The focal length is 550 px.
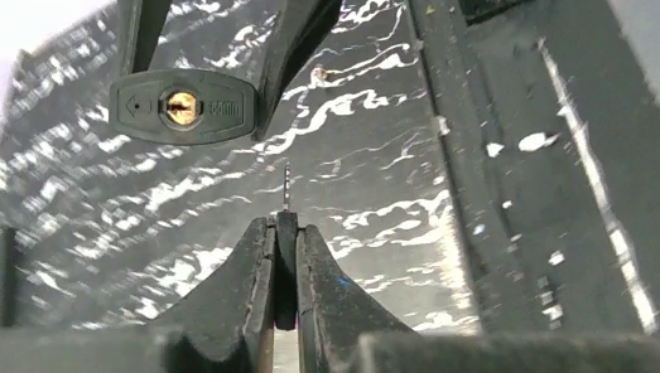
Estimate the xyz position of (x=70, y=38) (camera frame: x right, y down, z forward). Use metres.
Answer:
(-0.430, -0.245, 0.864)

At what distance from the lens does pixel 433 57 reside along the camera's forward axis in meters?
0.49

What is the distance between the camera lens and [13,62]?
36.78 inches

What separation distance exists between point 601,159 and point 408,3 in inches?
9.50

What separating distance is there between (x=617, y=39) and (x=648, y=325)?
0.21 meters

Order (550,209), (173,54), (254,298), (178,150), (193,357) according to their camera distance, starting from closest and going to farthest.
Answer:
(193,357)
(254,298)
(550,209)
(178,150)
(173,54)

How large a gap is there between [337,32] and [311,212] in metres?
0.20

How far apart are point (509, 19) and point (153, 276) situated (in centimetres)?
41.7

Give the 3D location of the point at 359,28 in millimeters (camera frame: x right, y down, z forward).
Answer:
(29, -160, 548)

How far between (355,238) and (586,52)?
22.9cm

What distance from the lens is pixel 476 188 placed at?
42.7 centimetres

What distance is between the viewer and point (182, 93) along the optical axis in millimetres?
204

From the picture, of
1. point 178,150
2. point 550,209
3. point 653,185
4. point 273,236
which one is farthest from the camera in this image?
point 178,150

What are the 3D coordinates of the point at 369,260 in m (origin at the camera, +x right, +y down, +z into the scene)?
(0.030, 0.059, 0.443)

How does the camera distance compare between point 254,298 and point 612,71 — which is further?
point 612,71

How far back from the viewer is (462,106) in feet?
1.50

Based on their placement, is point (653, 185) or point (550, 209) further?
point (550, 209)

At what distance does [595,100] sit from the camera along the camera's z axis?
40.3cm

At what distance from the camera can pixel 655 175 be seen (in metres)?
0.36

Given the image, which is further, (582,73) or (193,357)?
(582,73)

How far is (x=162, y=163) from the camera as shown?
2.025 feet

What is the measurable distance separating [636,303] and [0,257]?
689 mm

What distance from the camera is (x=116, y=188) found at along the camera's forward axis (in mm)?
644
